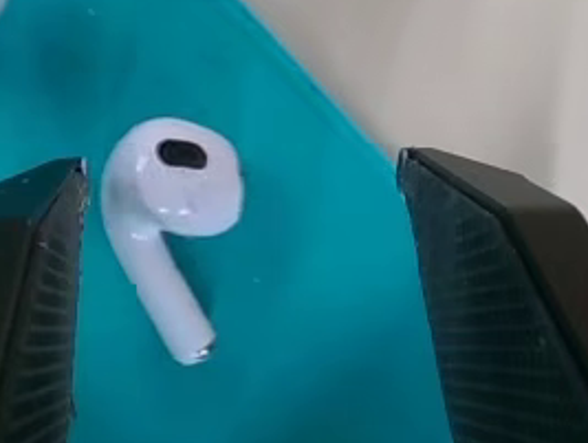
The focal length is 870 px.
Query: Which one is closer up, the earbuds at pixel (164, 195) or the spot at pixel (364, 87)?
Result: It's the earbuds at pixel (164, 195).
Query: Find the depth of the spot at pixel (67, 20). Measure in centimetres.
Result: The camera is 14.3 cm from the spot at pixel (67, 20).
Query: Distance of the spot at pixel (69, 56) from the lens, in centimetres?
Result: Approximately 14.4 cm.
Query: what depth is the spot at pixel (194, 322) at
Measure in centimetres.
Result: About 14.5 cm.
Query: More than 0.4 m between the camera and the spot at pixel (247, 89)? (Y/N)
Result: N
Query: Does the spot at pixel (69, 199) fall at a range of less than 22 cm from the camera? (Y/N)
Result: Y
